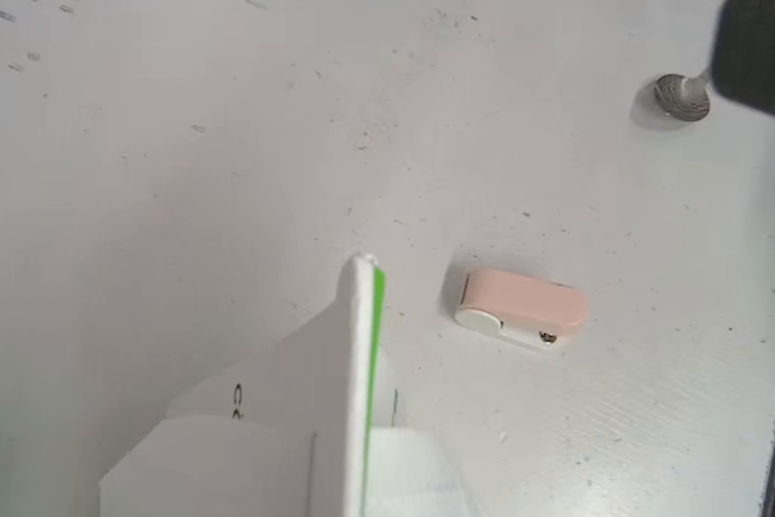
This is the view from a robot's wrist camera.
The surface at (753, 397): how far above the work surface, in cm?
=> 0.0
